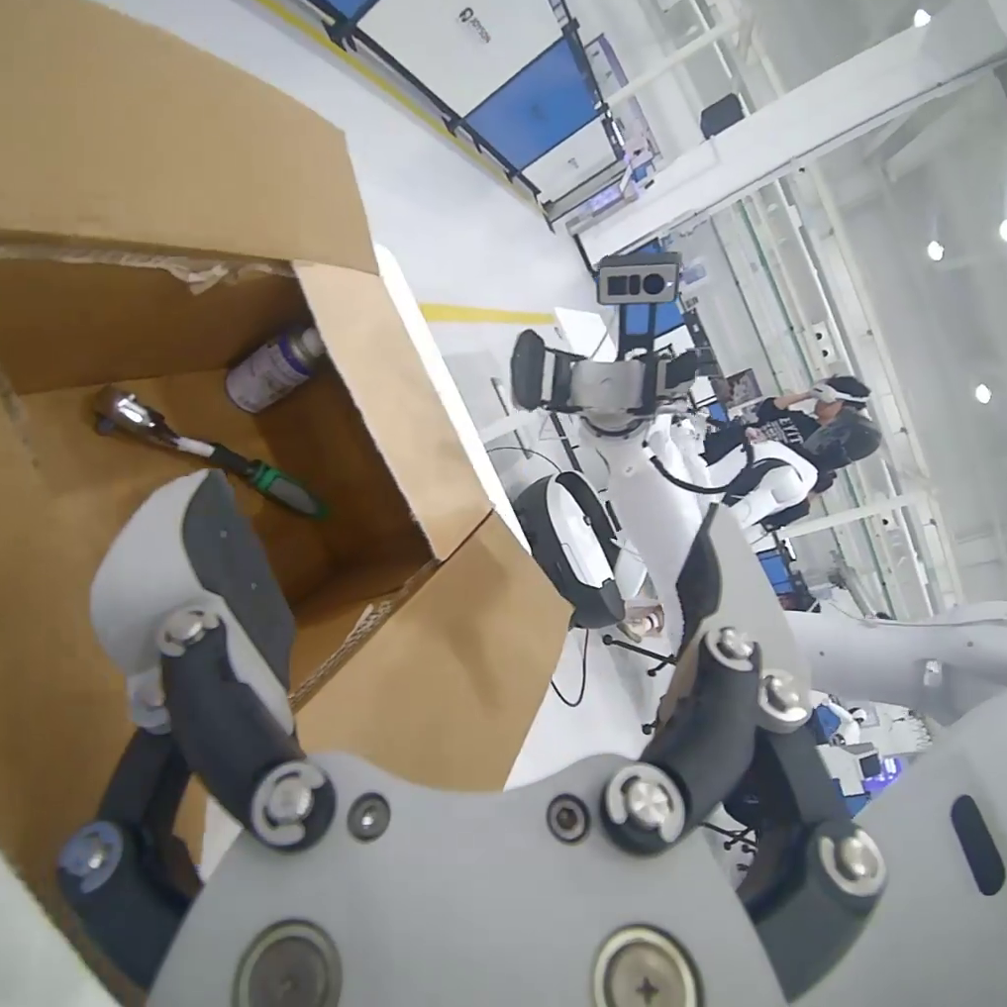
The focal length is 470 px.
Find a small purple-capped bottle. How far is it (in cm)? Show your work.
Pixel: (276, 366)
Opposite edges: (260, 347), (293, 390)
Size in the image = sqrt((293 - 260)**2 + (390 - 347)**2) = 54 px
Actual size ~ 4.3 cm
Depth = focal length * actual size / size in the image = 470 * 4.3 / 54 = 37.4 cm
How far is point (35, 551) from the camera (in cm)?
15.5
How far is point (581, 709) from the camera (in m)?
2.20
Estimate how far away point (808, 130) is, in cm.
460.9
